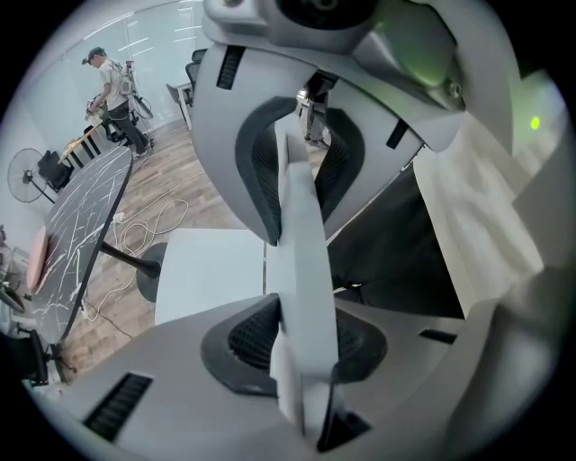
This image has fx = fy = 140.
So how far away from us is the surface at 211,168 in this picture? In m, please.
Approx. 0.088 meters.

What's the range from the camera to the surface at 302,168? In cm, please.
Approx. 8.7 centimeters.

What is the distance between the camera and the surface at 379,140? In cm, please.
Approx. 8.2 centimeters.

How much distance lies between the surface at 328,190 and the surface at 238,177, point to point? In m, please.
Approx. 0.063 meters.

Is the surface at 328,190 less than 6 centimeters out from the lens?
No.

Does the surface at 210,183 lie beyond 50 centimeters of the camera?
Yes.

